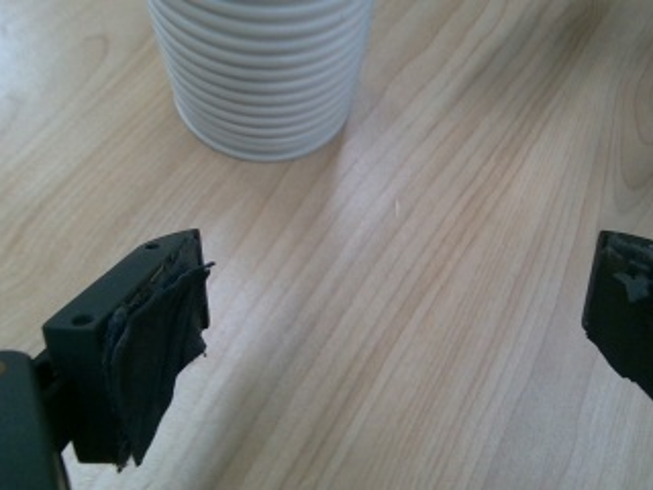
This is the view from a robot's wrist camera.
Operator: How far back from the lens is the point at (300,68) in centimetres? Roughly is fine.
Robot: Its depth is about 13 centimetres.
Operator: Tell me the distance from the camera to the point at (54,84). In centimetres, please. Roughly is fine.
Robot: Somewhere near 18 centimetres.
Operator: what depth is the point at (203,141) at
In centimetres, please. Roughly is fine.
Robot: Looks like 17 centimetres.
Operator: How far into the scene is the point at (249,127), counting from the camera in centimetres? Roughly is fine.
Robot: 15 centimetres or so.
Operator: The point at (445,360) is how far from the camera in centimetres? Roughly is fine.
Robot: It's 15 centimetres away.
